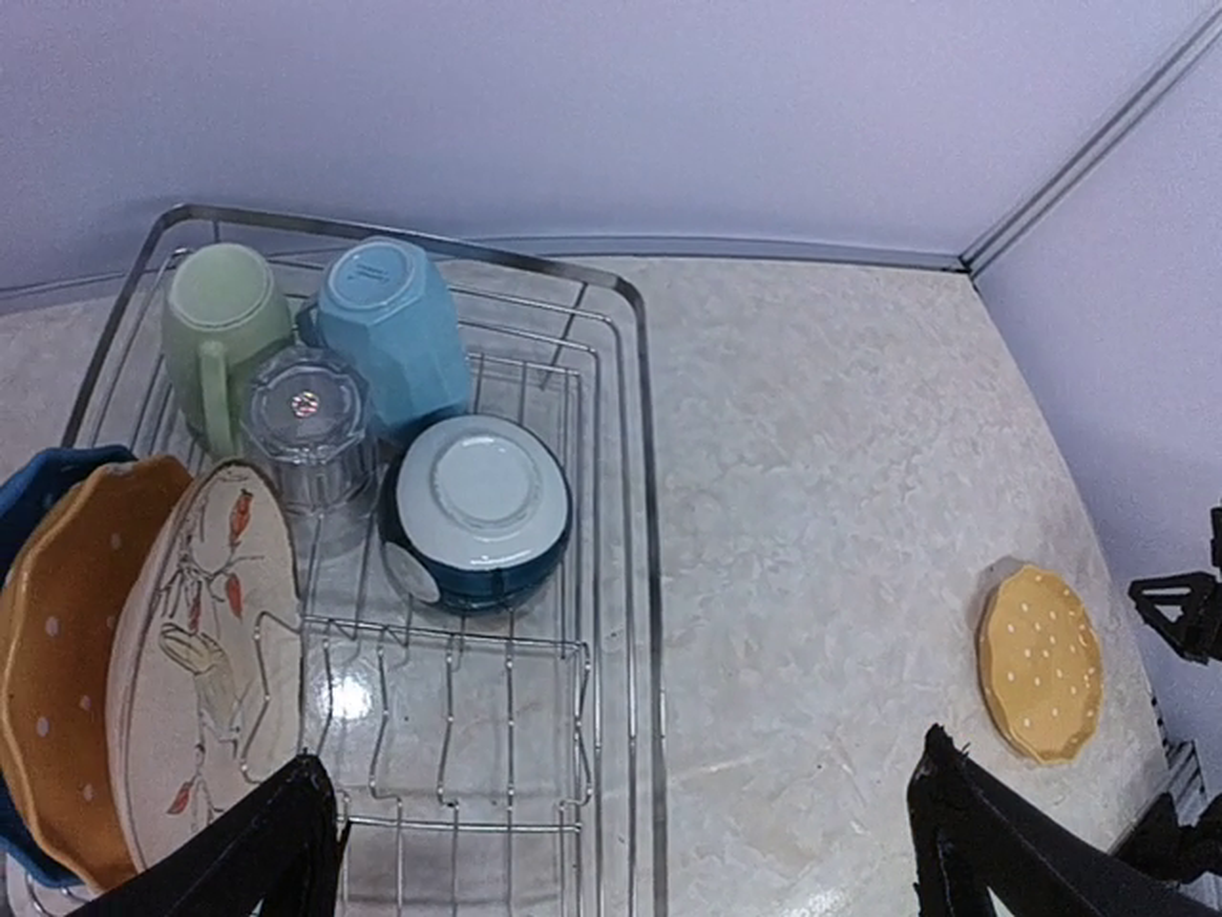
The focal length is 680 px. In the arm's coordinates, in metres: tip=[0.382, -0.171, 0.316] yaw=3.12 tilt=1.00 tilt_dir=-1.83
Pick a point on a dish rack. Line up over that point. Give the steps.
Dish rack: pixel (489, 746)
Spot straight below the gripper: (437, 792)
Gap right in the picture ≈ 0.030 m
Gap up in the picture ≈ 0.030 m
Picture right, in the arm's axes = (cos(yaw), sin(yaw)) = (cos(3.12), sin(3.12)) = (-1.000, 0.022)
Picture up, in the arm's axes = (-sin(yaw), cos(yaw)) = (-0.022, -1.000)
Move = gap right × picture right + gap up × picture up = 0.030 × (-1.000, 0.022) + 0.030 × (-0.022, -1.000) = (-0.031, -0.029) m
New position = tip + move = (0.382, -0.171) + (-0.031, -0.029) = (0.351, -0.200) m
Length of the move = √((-0.031)² + (-0.029)²) = 0.042 m
Lined up before moving (within 0.02 m)? 0.042 ≥ 0.02, so no
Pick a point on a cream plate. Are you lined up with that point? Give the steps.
Cream plate: pixel (205, 673)
Spot straight below the gripper: (437, 792)
Gap right in the picture ≈ -0.112 m
Gap up in the picture ≈ 0.037 m
Picture right, in the arm's axes = (cos(yaw), sin(yaw)) = (cos(3.12), sin(3.12)) = (-1.000, 0.022)
Picture up, in the arm's axes = (-sin(yaw), cos(yaw)) = (-0.022, -1.000)
Move = gap right × picture right + gap up × picture up = -0.112 × (-1.000, 0.022) + 0.037 × (-0.022, -1.000) = (0.111, -0.039) m
New position = tip + move = (0.382, -0.171) + (0.111, -0.039) = (0.493, -0.210) m
Length of the move = √(0.111² + (-0.039)²) = 0.118 m
Lined up (within 0.02 m)? 0.118 ≥ 0.02, so no
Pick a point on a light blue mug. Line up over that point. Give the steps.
Light blue mug: pixel (384, 314)
Spot straight below the gripper: (437, 792)
Gap right in the picture ≈ -0.059 m
Gap up in the picture ≈ 0.213 m
Picture right, in the arm's axes = (cos(yaw), sin(yaw)) = (cos(3.12), sin(3.12)) = (-1.000, 0.022)
Picture up, in the arm's axes = (-sin(yaw), cos(yaw)) = (-0.022, -1.000)
Move = gap right × picture right + gap up × picture up = -0.059 × (-1.000, 0.022) + 0.213 × (-0.022, -1.000) = (0.054, -0.214) m
New position = tip + move = (0.382, -0.171) + (0.054, -0.214) = (0.436, -0.385) m
Length of the move = √(0.054² + (-0.214)²) = 0.221 m
Lined up before moving (within 0.02 m)? 0.221 ≥ 0.02, so no
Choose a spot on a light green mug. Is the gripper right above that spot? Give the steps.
Light green mug: pixel (226, 319)
Spot straight below the gripper: (437, 792)
Gap right in the picture ≈ -0.138 m
Gap up in the picture ≈ 0.201 m
Picture right, in the arm's axes = (cos(yaw), sin(yaw)) = (cos(3.12), sin(3.12)) = (-1.000, 0.022)
Picture up, in the arm's axes = (-sin(yaw), cos(yaw)) = (-0.022, -1.000)
Move = gap right × picture right + gap up × picture up = -0.138 × (-1.000, 0.022) + 0.201 × (-0.022, -1.000) = (0.134, -0.204) m
New position = tip + move = (0.382, -0.171) + (0.134, -0.204) = (0.516, -0.375) m
Length of the move = √(0.134² + (-0.204)²) = 0.244 m
Lined up (within 0.02 m)? 0.244 ≥ 0.02, so no
